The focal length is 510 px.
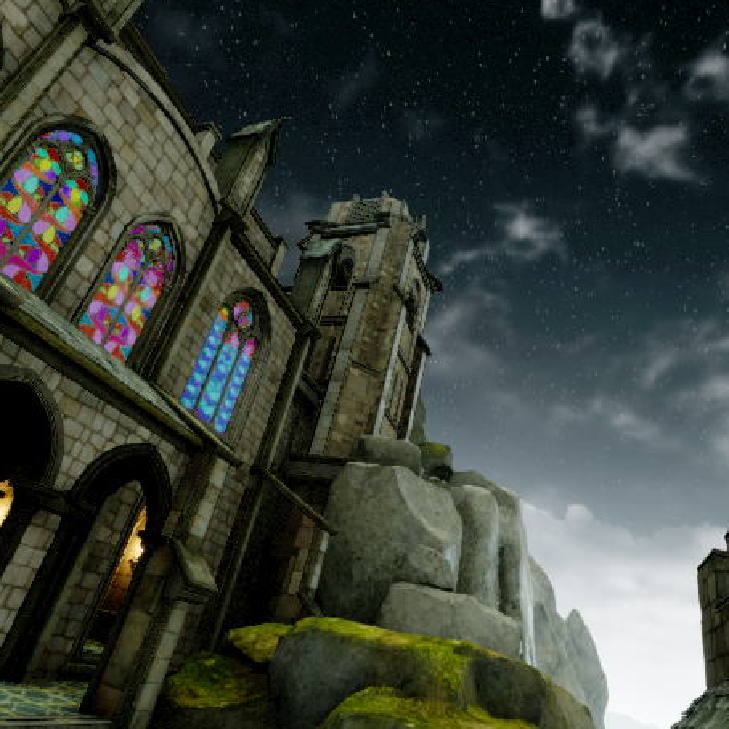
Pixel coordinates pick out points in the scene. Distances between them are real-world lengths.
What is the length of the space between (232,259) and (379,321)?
31.8 feet

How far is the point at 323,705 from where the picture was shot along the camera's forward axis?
9.33 m

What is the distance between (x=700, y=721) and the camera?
621 cm

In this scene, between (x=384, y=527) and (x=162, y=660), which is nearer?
(x=162, y=660)

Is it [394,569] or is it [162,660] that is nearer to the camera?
[162,660]

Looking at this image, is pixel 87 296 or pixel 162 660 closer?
pixel 162 660

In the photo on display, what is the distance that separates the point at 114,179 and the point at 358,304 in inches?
525

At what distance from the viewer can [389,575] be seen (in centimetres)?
1638

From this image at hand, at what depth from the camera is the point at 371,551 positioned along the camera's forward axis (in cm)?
1707

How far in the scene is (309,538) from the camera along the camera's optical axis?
16.0m

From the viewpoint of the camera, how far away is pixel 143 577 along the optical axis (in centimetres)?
1023

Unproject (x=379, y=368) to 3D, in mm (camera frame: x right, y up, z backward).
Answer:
(709, -250, -23952)

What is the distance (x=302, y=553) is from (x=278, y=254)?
565 inches

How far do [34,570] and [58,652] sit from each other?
4.88m

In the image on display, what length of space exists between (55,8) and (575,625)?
277 feet

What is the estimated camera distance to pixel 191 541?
35.0ft

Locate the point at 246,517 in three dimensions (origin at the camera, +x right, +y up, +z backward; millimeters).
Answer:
(-4025, -5268, -17289)

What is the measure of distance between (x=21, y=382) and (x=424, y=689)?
8.38 metres

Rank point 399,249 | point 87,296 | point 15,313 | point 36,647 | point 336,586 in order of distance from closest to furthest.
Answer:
point 15,313, point 36,647, point 87,296, point 336,586, point 399,249

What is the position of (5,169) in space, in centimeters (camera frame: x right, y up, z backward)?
(-731, 394, -1070)

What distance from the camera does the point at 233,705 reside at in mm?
9630

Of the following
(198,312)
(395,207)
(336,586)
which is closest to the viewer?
(198,312)

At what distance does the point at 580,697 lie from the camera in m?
59.3
